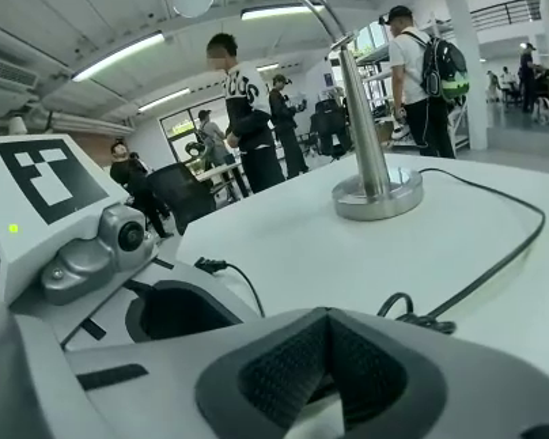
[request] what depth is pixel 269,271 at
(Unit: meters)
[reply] 0.26 m
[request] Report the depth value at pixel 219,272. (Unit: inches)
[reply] 11 in
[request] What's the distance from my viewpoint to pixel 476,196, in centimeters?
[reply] 19 cm
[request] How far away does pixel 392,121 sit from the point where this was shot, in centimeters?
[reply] 307 cm
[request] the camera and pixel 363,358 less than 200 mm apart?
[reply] Yes
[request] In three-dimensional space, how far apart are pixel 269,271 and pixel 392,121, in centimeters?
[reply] 396 cm
